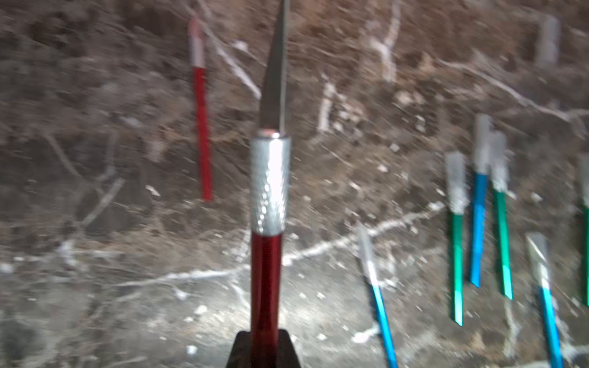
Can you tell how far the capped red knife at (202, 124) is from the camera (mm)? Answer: ~201 mm.
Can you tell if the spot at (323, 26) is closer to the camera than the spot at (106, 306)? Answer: No.
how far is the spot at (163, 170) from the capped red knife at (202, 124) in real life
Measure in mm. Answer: ~45 mm.
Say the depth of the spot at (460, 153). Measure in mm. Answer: ~266 mm.
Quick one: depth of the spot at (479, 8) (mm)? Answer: ~269 mm.
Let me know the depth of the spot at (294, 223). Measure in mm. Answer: ~227 mm.
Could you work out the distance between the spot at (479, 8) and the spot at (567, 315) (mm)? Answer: ~292 mm.
